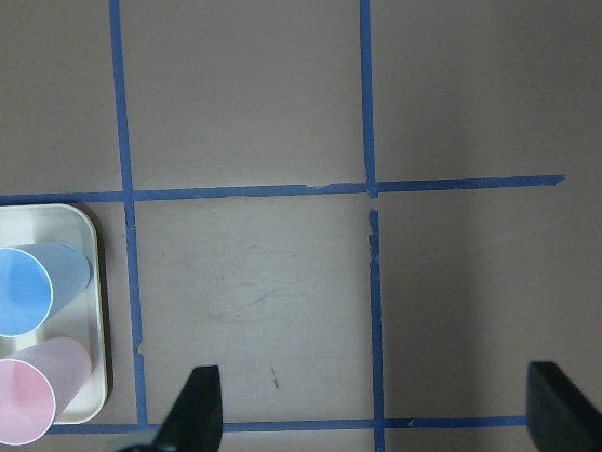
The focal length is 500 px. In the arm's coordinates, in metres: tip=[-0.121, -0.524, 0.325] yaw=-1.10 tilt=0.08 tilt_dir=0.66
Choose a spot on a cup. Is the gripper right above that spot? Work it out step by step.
Cup: at (30, 279)
Spot straight below the gripper: (353, 241)
Gap right in the image ~ -0.312 m
Gap up in the image ~ -0.029 m
Image right, in the arm's axes = (cos(yaw), sin(yaw)) = (cos(-1.10), sin(-1.10)) = (0.454, -0.891)
Image up, in the arm's axes = (-sin(yaw), cos(yaw)) = (0.891, 0.454)
Move = gap right * image right + gap up * image up = -0.312 * (0.454, -0.891) + (-0.029) * (0.891, 0.454) = (-0.167, 0.265) m
Target = tip + move = (-0.121, -0.524) + (-0.167, 0.265) = (-0.288, -0.259) m
Length of the move = sqrt((-0.167)**2 + 0.265**2) = 0.313 m
Lined up (within 0.02 m)? 0.313 >= 0.02, so no
